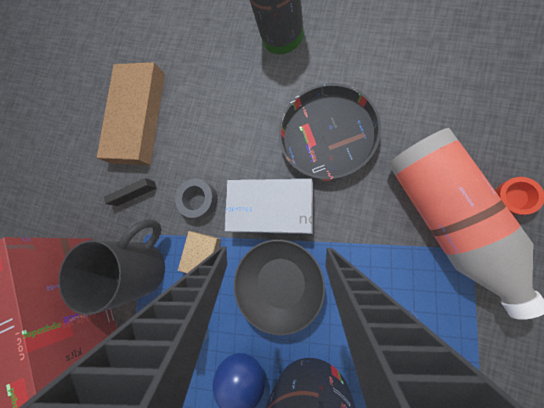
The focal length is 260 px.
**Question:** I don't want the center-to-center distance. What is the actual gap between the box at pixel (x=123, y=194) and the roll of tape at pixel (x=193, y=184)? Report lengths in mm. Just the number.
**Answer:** 43

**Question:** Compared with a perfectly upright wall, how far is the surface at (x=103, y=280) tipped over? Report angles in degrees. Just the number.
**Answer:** 3

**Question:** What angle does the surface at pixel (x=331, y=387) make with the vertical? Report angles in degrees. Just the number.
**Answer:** 2

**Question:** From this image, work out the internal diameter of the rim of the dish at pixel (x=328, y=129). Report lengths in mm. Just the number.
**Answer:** 114

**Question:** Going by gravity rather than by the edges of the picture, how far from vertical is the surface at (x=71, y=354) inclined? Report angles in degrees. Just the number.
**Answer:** 0

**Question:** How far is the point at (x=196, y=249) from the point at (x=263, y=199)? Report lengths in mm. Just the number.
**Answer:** 108

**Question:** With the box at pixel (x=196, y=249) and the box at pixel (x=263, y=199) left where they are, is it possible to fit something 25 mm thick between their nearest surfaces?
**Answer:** no

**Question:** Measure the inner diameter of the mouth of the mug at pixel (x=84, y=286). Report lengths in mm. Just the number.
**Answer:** 73

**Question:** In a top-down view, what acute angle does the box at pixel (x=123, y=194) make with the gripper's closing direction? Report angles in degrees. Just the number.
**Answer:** 22

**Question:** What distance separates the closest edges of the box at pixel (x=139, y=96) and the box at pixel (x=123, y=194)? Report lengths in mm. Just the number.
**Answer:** 26

